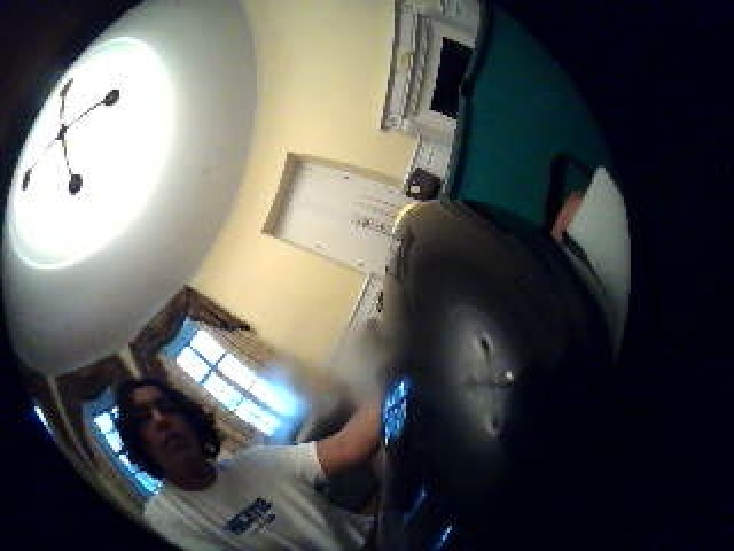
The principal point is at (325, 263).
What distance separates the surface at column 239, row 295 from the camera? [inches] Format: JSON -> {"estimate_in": 102.0}
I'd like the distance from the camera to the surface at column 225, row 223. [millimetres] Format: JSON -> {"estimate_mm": 3236}
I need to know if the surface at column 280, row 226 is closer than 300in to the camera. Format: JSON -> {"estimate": true}
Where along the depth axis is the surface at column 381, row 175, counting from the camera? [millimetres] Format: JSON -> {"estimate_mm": 2342}
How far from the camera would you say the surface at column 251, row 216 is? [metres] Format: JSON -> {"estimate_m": 3.058}
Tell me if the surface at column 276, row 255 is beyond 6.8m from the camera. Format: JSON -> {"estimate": false}
